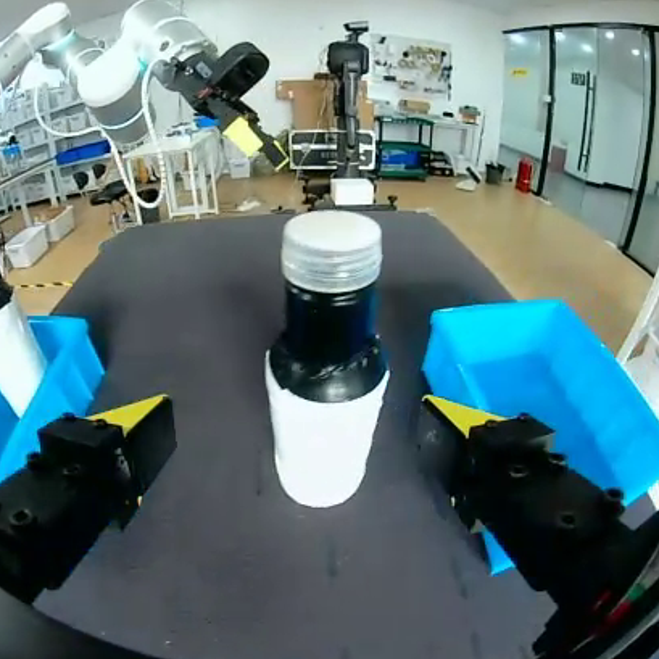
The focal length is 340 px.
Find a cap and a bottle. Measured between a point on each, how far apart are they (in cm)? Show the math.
Cap: pixel (332, 245), depth: about 12.4 cm
Bottle: pixel (327, 373), depth: about 14.5 cm
Gap across the image: about 5.3 cm
Depth gap = 14.5 - 12.4 = 2.1 cm
Straight-line distance = sqrt(gap across the image^2 + depth gap^2) = sqrt(5.3^2 + 2.1^2) = 5.7 cm
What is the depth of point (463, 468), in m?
0.071
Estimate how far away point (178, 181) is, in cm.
305.5
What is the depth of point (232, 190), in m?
3.479
